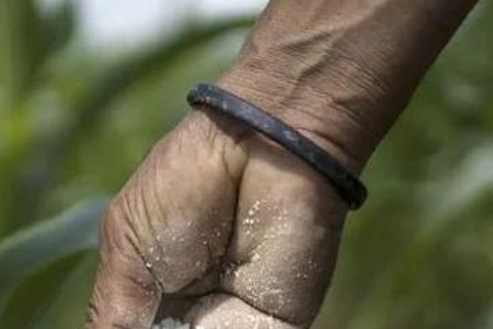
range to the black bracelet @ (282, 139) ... 31 inches
